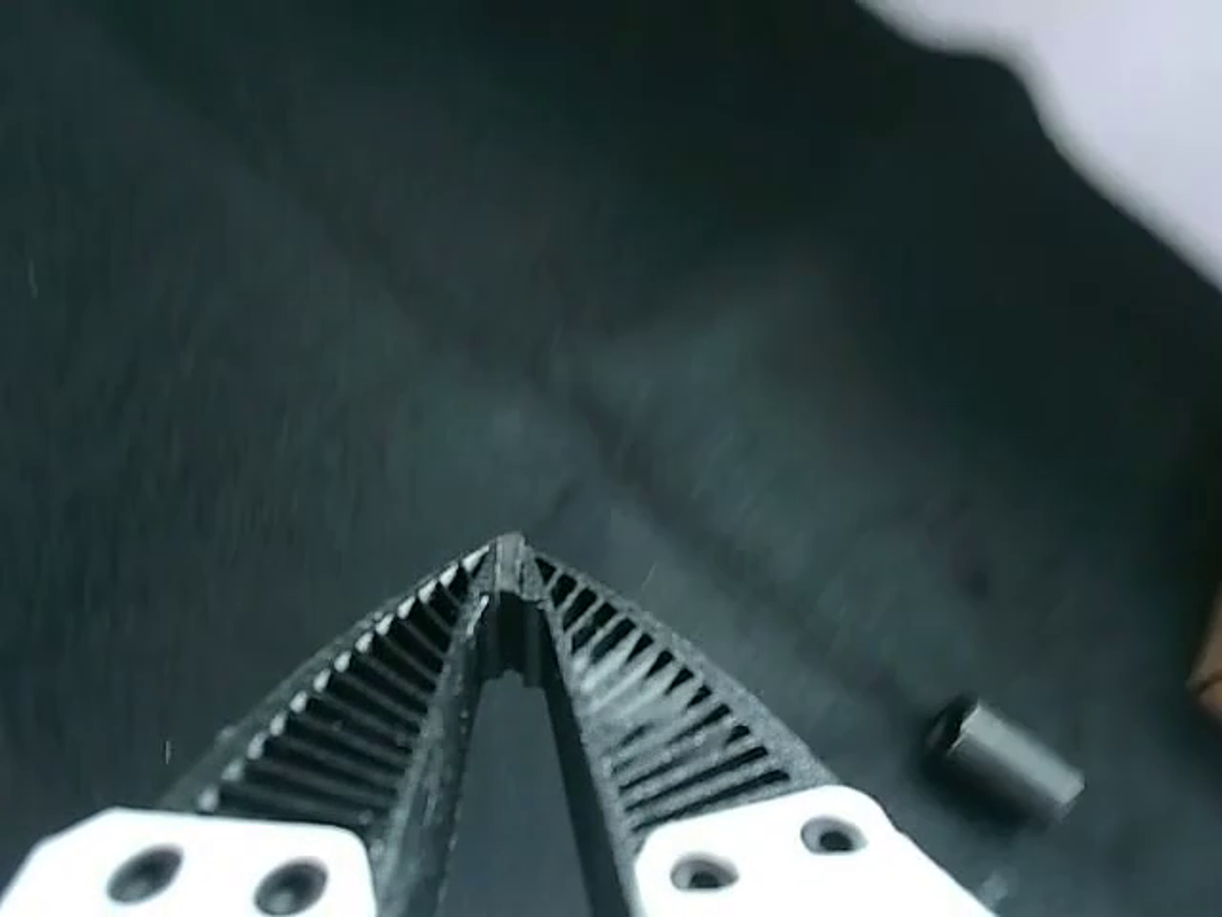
Check whether the sleeve measures more than 40 millimeters from side to side. True or false?

false

